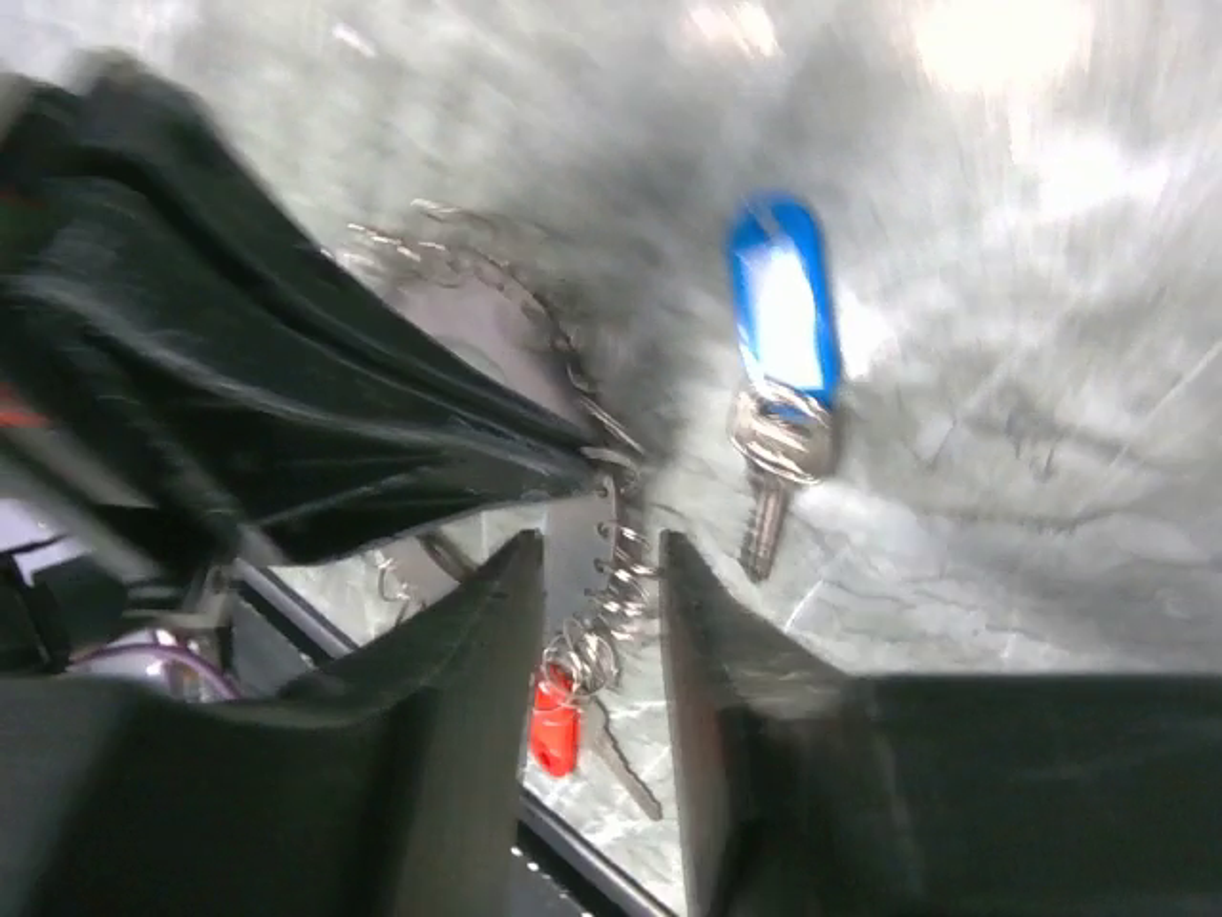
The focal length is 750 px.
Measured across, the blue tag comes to 2.2 centimeters.
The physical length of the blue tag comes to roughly 4.2 centimeters.
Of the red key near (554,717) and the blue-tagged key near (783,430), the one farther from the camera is the red key.
